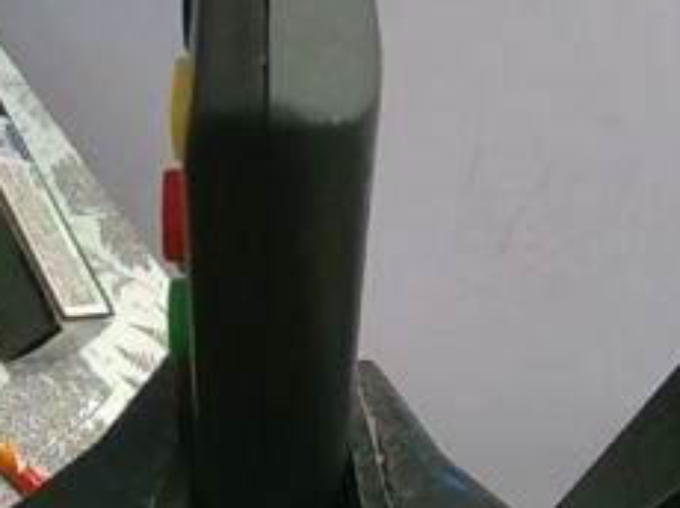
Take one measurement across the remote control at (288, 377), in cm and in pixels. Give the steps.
True size ≈ 1.3 cm
Endpoints: (191, 375), (353, 379)
Size in the image = √((353 − 191)² + (379 − 375)²) = 162 px
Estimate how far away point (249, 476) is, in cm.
9.1
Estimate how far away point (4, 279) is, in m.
0.555
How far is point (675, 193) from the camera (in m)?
0.712
